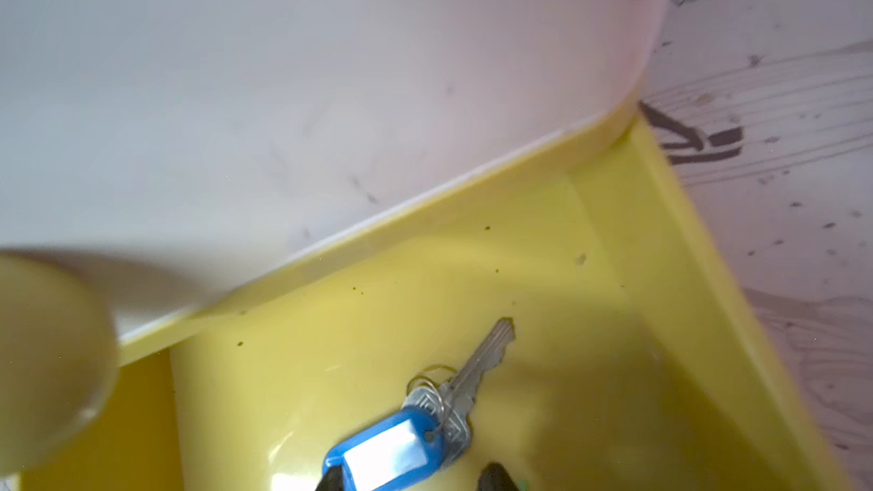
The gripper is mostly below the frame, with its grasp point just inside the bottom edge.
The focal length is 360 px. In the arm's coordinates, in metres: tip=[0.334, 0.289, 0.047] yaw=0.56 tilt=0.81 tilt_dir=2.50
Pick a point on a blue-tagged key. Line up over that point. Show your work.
Blue-tagged key: pixel (420, 439)
Going straight down, the gripper lands at: (442, 470)
Gap right in the image ≈ -0.007 m
Gap up in the image ≈ 0.009 m
Image right, in the arm's axes = (cos(yaw), sin(yaw)) = (cos(0.56), sin(0.56)) = (0.847, 0.531)
Image up, in the arm's axes = (-sin(yaw), cos(yaw)) = (-0.531, 0.847)
Move = gap right × image right + gap up × image up = -0.007 × (0.847, 0.531) + 0.009 × (-0.531, 0.847) = (-0.011, 0.004) m
New position = tip + move = (0.334, 0.289) + (-0.011, 0.004) = (0.323, 0.293) m
Length of the move = √((-0.011)² + 0.004²) = 0.012 m
Lined up before the move (within 0.02 m)? 0.012 < 0.02, so yes
